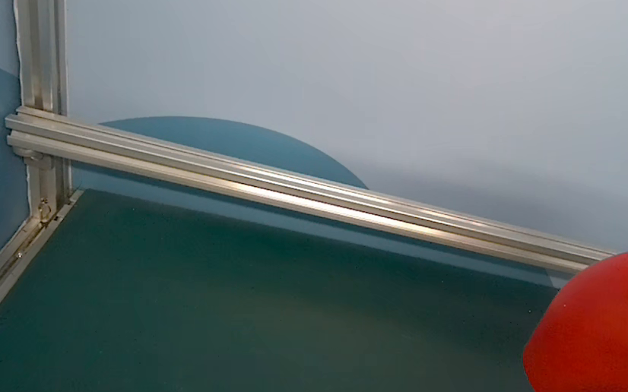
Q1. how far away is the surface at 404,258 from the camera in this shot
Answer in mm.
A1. 621 millimetres

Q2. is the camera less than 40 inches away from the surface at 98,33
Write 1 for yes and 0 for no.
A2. 1

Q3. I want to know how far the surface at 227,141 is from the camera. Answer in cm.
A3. 59.1 centimetres

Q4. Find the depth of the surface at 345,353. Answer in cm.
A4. 50.1 centimetres

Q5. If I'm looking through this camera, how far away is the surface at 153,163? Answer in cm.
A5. 55.1 centimetres

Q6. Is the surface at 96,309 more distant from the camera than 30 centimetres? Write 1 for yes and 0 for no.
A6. 1

